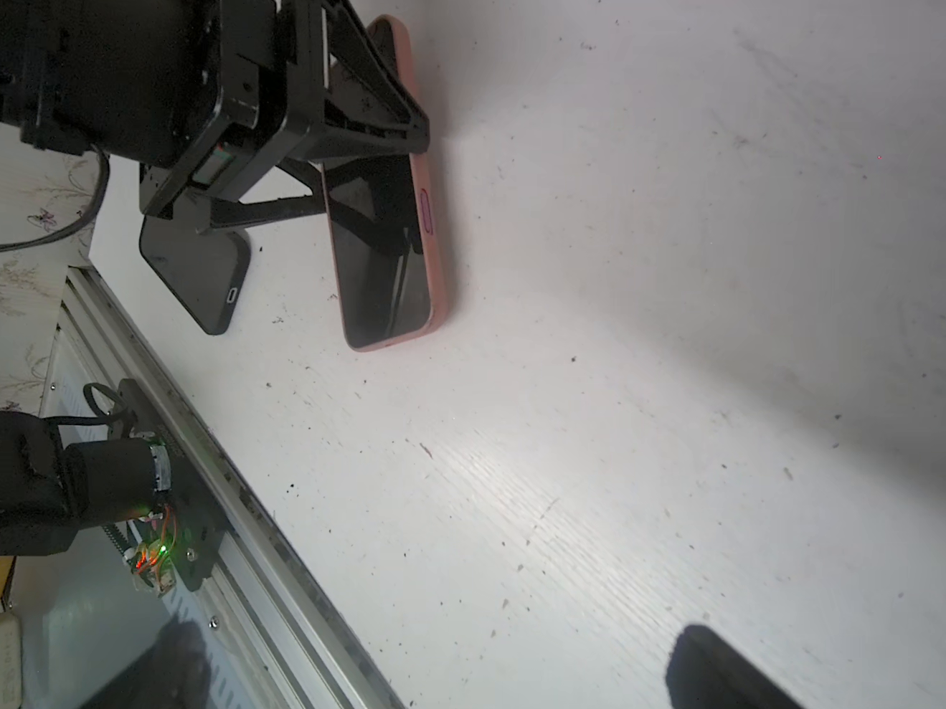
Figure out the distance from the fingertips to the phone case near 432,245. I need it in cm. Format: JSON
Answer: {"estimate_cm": 18.1}
